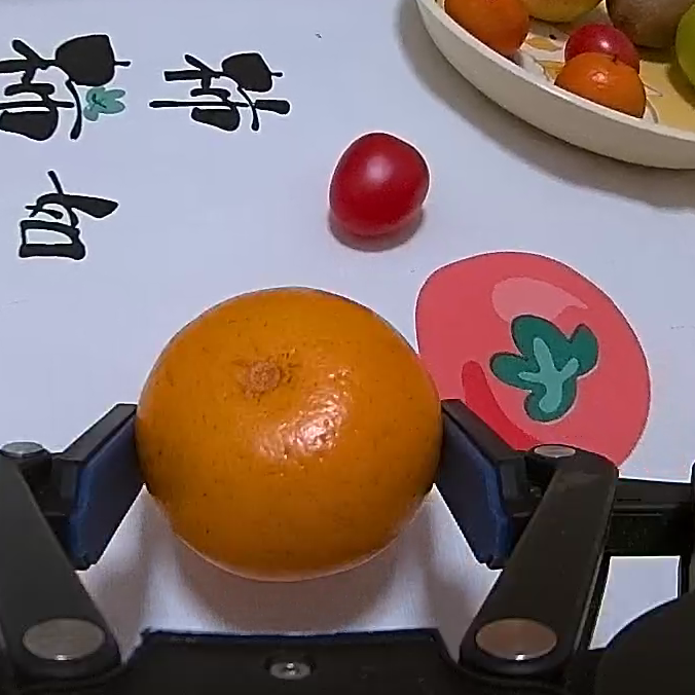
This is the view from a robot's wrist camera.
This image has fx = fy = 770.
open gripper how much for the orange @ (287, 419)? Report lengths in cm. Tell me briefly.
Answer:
The physical width of the orange @ (287, 419) comes out to 5.3 cm.
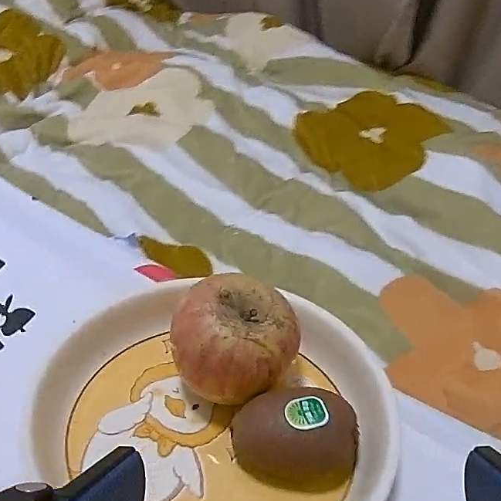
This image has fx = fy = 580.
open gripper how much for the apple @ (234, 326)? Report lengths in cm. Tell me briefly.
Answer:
The physical width of the apple @ (234, 326) comes out to 6.6 cm.
